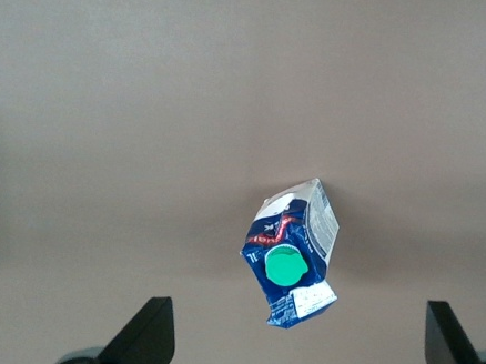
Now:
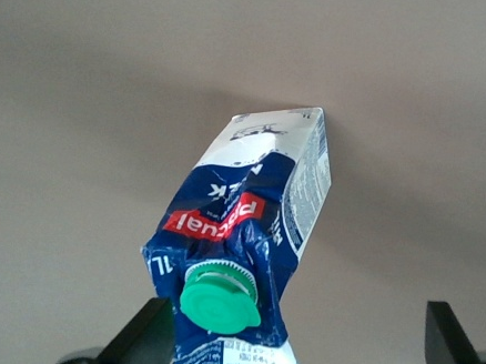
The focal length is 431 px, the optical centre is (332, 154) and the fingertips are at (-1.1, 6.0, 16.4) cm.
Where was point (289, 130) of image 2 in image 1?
[300, 190]
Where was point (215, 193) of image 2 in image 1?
[268, 228]
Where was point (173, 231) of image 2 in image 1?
[253, 242]
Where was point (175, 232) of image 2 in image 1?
[254, 243]
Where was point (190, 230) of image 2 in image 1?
[261, 241]
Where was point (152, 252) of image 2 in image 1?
[246, 252]
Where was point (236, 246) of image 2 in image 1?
[287, 237]
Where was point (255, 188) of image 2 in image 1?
[288, 213]
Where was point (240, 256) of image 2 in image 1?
[289, 241]
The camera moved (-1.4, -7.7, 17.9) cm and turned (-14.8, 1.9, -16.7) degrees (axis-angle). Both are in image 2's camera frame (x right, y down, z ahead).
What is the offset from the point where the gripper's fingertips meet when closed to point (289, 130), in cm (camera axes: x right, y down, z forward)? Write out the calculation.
Same point in image 1: (300, 190)
Lens distortion: small
Corrected for the turn = (300, 190) rotated by (14.8, -1.9, 16.7) degrees = (292, 66)
Parallax in y = 66 - 130 = -64 px
Pixels from centre = 66 - 154 = -88 px
Depth = (focal length * move down - pixels from centre * move ahead) / parallax = (431 * (-7.7) - (-88) * 17.9) / (-64) = (-3318.7 - (-1575.2)) / (-64) = -1743.5 / (-64) = 27.2 cm
Right of the camera = (x - centre x) * depth / focal length = (289 - 332) * 27.2 / 431 = -2.7 cm
Down from the camera = (y - centre y) * depth / focal length = (130 - 154) * 27.2 / 431 = -1.5 cm
From the fingertips = (right, down, depth) - fingertips = (-2.7, -1.5, 27.2) - (-1.1, 6.0, 16.4) = (-1.6, -7.5, 10.8) cm
Would closing now pinch that exact spot? no
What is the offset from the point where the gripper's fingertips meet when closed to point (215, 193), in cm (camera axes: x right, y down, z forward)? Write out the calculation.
Same point in image 1: (268, 228)
Lens distortion: small
Corrected for the turn = (268, 228) rotated by (14.8, -1.9, 16.7) degrees = (251, 94)
Parallax in y = 94 - 193 = -99 px
Pixels from centre = 94 - 154 = -60 px
Depth = (focal length * move down - pixels from centre * move ahead) / parallax = (431 * (-7.7) - (-60) * 17.9) / (-99) = (-3318.7 - (-1074)) / (-99) = -2244.7 / (-99) = 22.7 cm
Right of the camera = (x - centre x) * depth / focal length = (215 - 332) * 22.7 / 431 = -6.2 cm
Down from the camera = (y - centre y) * depth / focal length = (193 - 154) * 22.7 / 431 = 2.1 cm
From the fingertips = (right, down, depth) - fingertips = (-6.2, 2.1, 22.7) - (-1.1, 6.0, 16.4) = (-5.1, -3.9, 6.3) cm
Would closing now pinch that exact spot? no
